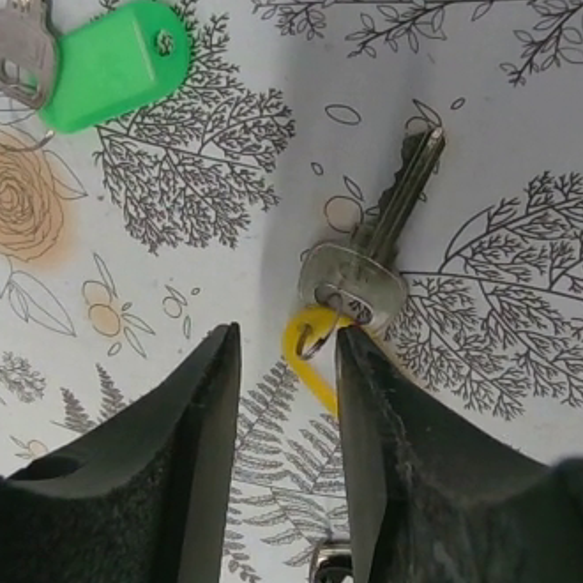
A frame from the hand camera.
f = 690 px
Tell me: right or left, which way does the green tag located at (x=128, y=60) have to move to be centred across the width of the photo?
right
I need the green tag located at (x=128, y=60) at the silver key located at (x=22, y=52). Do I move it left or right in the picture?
left
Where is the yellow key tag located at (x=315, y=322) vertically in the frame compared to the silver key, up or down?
down
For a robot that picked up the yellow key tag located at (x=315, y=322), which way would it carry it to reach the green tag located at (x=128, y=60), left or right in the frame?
left
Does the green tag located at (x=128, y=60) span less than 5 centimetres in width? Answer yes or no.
yes
